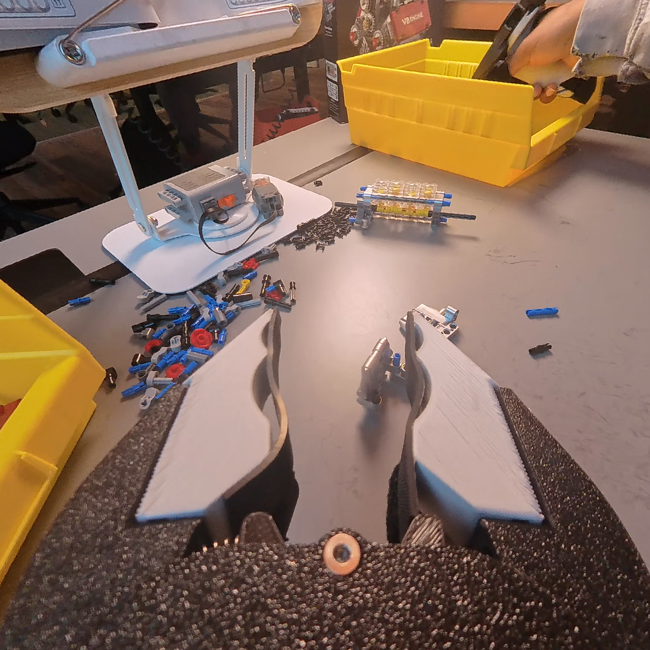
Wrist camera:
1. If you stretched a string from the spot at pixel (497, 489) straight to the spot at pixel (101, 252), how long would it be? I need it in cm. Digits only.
43.1
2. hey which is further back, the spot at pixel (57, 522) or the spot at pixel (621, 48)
spot at pixel (621, 48)
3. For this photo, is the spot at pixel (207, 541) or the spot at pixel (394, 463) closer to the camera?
spot at pixel (207, 541)
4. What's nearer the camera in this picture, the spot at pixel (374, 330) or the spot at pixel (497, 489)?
spot at pixel (497, 489)
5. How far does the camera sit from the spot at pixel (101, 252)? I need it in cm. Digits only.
37.7
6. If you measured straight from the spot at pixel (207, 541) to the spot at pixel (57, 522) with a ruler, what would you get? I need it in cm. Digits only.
2.8
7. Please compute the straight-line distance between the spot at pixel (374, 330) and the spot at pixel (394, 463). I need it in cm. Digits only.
10.8
